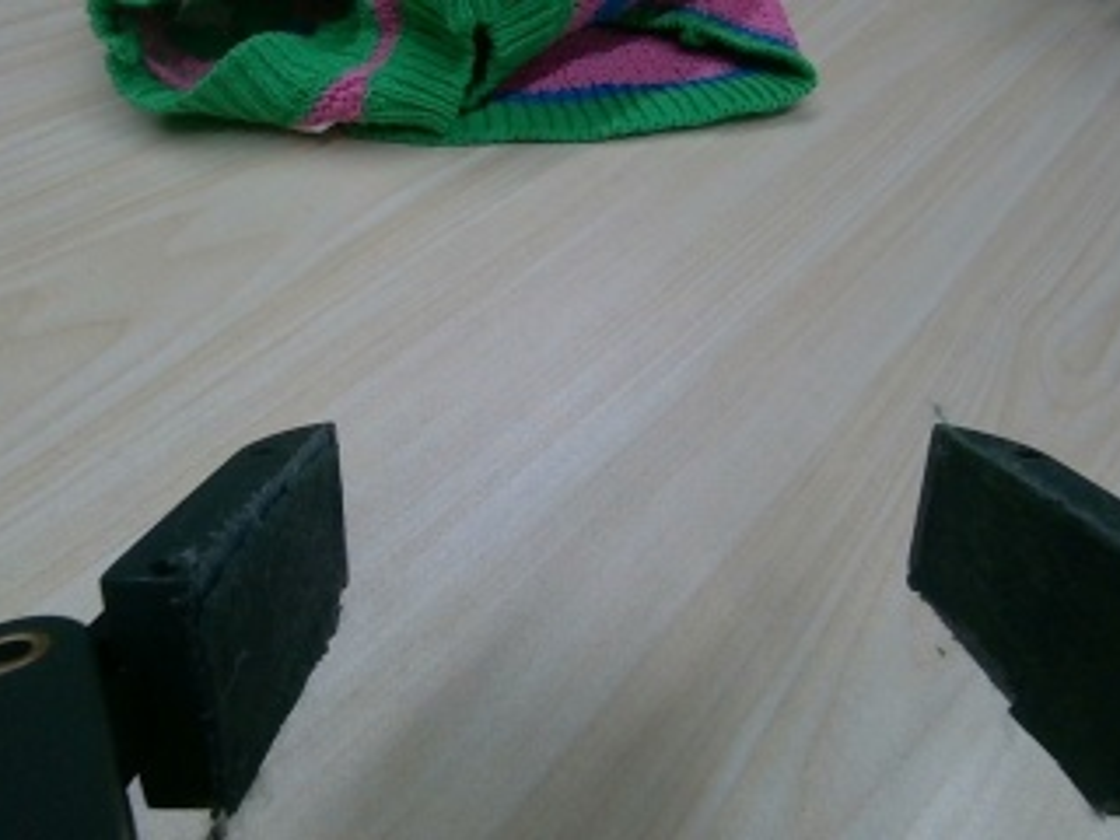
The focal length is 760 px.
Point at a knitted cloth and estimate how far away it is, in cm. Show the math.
Position in the image: (421, 71)
Edges: (110, 71), (813, 71)
Apparent span = 813 - 110 = 703 px
Actual span ~ 20.5 cm
Distance = focal length * actual span / apparent span = 760 * 20.5 / 703 = 22.2 cm
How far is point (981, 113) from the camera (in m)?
0.255
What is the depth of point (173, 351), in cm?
16.5
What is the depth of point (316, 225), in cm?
19.2
